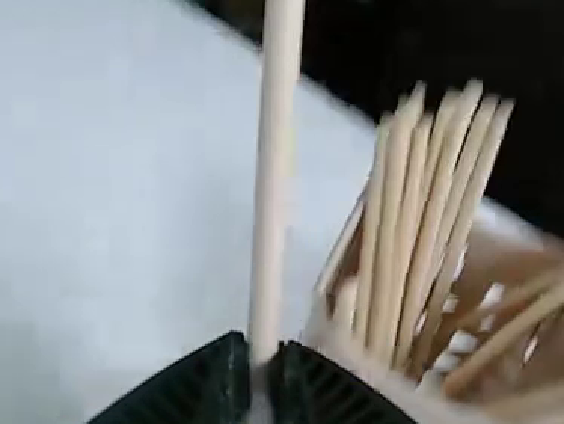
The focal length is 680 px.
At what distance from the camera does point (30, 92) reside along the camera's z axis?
1.406 ft

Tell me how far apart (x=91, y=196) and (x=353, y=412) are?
0.311m

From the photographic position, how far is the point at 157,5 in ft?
1.656

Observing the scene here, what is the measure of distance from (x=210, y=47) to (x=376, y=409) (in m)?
0.413

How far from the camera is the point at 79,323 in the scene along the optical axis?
0.346m

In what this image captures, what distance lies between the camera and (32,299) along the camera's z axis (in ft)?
1.143

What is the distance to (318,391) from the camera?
0.116 meters

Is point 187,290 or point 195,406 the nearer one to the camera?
point 195,406

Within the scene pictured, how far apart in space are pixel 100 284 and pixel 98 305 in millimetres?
13

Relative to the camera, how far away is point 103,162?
1.342ft

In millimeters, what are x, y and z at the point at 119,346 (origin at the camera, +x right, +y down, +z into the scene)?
(-82, 68, 343)

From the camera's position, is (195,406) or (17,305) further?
(17,305)

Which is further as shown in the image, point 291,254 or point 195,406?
point 291,254

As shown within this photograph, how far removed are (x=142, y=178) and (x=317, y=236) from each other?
110 mm

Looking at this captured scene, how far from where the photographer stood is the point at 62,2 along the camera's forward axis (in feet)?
1.588

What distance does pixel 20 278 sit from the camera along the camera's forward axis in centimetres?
35.4

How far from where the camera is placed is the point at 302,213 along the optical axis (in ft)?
1.369

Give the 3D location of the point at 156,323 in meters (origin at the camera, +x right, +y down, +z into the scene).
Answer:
(-0.066, 0.059, 0.355)

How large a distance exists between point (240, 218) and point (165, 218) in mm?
44

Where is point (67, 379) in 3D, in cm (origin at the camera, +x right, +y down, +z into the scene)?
(-10.4, 8.1, 32.7)
